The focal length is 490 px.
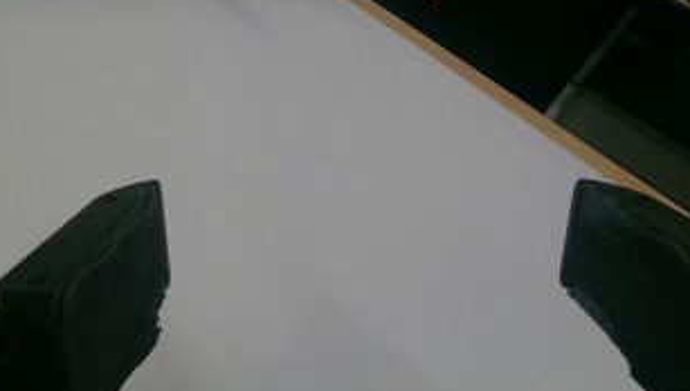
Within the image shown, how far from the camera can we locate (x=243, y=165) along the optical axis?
0.25 m

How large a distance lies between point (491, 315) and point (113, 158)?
195 mm

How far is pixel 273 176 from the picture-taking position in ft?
0.84

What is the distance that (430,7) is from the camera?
6.398 feet

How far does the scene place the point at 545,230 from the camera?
12.54 inches

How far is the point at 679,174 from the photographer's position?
4.999ft

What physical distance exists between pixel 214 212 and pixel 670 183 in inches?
66.92

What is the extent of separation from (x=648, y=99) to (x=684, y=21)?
703 mm

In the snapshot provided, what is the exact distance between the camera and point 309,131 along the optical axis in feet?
0.98

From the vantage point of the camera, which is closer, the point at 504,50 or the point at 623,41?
the point at 623,41

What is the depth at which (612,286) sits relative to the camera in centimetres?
8.5

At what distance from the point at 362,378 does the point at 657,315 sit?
0.13 meters

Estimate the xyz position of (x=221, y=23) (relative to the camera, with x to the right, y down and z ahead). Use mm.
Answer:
(-93, -130, 358)

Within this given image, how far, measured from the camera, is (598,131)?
1.61m

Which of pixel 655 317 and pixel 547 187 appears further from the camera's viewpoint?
pixel 547 187

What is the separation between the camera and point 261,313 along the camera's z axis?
194mm

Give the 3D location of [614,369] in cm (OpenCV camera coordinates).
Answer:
(13.1, 8.5, 24.8)

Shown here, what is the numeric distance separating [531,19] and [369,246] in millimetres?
1605

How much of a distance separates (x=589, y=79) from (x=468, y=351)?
1585 mm

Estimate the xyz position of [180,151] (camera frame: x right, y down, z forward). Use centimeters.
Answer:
(-8.3, -2.2, 24.2)

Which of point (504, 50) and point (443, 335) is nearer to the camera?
point (443, 335)

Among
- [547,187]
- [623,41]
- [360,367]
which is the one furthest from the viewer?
[623,41]

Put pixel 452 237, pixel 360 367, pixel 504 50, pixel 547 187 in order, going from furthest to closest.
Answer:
pixel 504 50
pixel 547 187
pixel 452 237
pixel 360 367
